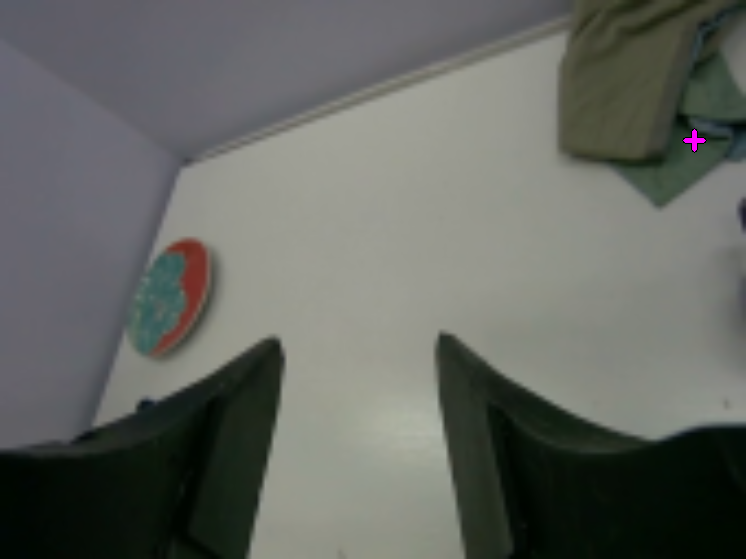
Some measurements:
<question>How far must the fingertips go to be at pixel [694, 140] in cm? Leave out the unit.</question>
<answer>41.9</answer>
